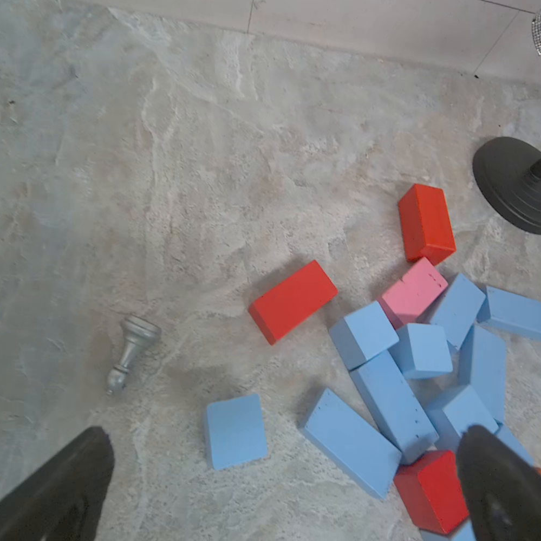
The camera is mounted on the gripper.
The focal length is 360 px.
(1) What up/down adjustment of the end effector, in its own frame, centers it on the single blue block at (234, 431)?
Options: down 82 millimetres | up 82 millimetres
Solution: down 82 millimetres
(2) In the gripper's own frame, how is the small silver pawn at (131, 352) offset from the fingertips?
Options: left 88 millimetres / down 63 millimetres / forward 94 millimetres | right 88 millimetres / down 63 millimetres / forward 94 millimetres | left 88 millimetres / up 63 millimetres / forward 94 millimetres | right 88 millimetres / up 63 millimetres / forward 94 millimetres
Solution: left 88 millimetres / down 63 millimetres / forward 94 millimetres
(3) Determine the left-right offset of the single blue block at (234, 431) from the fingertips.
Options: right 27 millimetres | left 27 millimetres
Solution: left 27 millimetres
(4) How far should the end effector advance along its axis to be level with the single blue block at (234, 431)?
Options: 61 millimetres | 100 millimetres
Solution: 61 millimetres
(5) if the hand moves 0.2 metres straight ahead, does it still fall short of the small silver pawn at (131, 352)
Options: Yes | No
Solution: No
